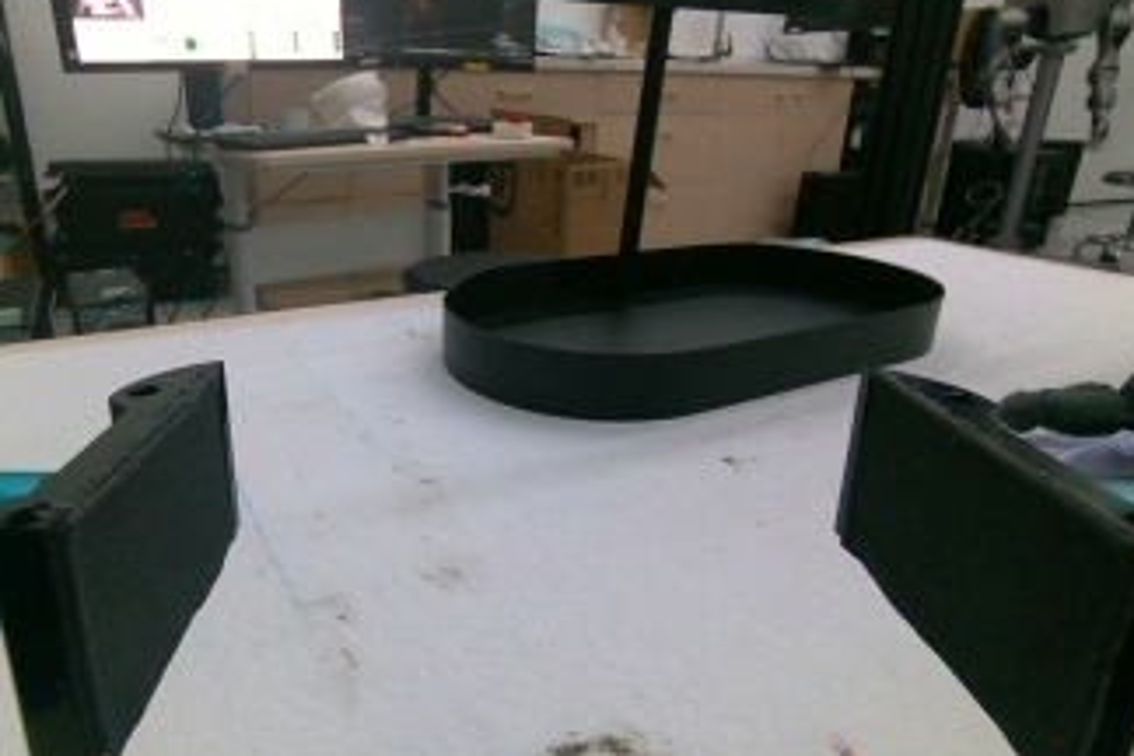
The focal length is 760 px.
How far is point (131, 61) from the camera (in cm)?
157.9
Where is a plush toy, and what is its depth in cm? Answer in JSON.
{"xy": [1118, 411], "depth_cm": 29.8}
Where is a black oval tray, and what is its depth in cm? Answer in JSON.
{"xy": [691, 355], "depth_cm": 34.3}
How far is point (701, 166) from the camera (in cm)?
296.3
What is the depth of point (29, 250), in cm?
244.2
